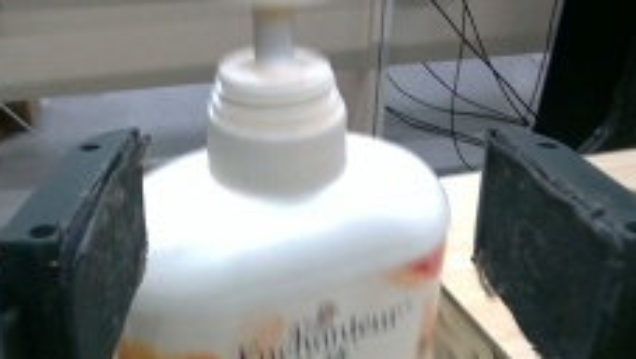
Query: Answer this for the image: the bottle near (289, 265) closer to the camera than the spot at (147, 40)? Format: JSON
Result: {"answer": true}
